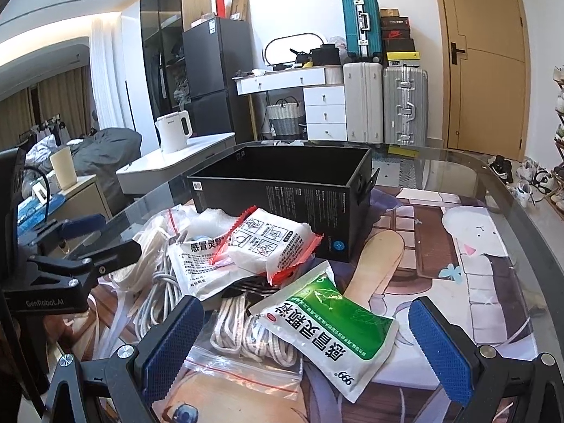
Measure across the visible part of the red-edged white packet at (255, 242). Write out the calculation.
Physical span: about 6.1 cm
Opposite edges: (228, 232), (305, 260)
Span in pixels = sqrt((305 - 228)^2 + (260 - 232)^2) = 82 px
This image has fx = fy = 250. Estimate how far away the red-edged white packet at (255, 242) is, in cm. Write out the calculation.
Depth = focal length * physical span / span in pixels = 250 * 6.1 / 82 = 18.6 cm
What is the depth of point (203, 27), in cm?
163.8
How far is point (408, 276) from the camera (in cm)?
20.2
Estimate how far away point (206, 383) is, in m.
0.131
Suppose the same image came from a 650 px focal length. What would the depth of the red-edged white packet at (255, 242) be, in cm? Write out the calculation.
Depth = focal length * physical span / span in pixels = 650 * 6.1 / 82 = 48.4 cm
